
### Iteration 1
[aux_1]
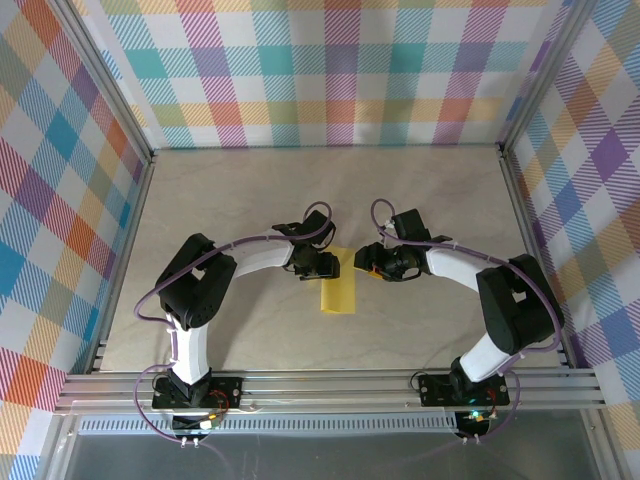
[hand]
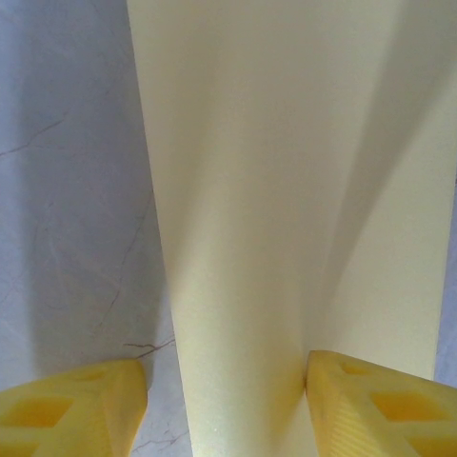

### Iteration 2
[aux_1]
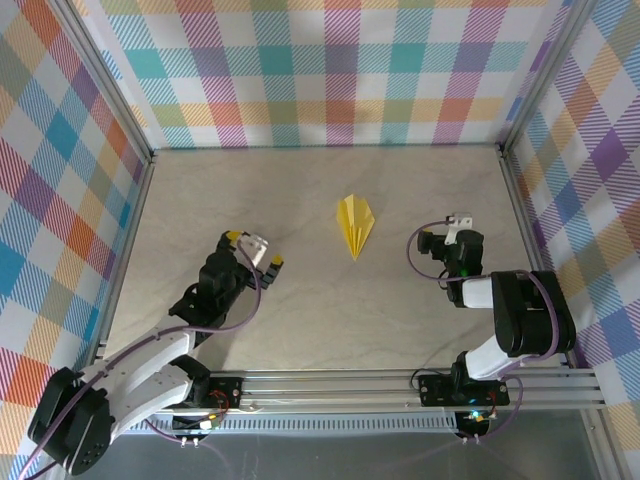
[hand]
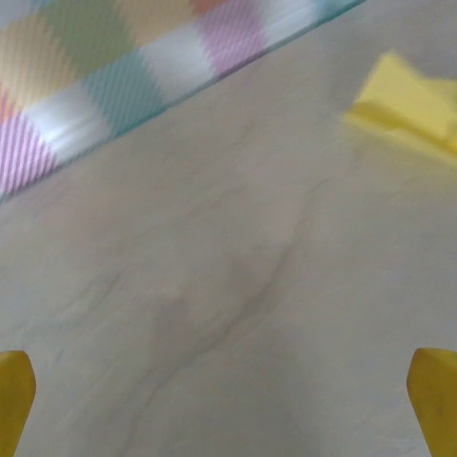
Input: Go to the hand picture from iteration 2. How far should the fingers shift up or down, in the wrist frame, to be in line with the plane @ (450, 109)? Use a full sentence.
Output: The up/down move of the end effector in its own frame that lines it up with the plane @ (450, 109) is 2.9 cm up.
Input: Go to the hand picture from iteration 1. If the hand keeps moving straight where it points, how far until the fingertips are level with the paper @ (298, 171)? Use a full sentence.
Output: The fingertips would come level with the paper @ (298, 171) after a forward move of 1.8 cm.
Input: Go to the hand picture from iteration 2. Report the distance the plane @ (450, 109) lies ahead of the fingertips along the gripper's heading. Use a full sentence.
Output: The forward offset of the plane @ (450, 109) from the gripper's fingertips along the gripper's axis is 23.4 cm.
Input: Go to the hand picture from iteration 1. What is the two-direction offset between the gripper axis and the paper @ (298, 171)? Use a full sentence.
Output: The lateral and vertical move bringing the gripper in line with the paper @ (298, 171) is 1.9 cm to the right and 4.6 cm up.
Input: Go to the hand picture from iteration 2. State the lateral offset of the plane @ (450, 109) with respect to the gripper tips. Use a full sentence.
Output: The left/right gap between the gripper fingers and the plane @ (450, 109) measures 18.4 cm to the right.
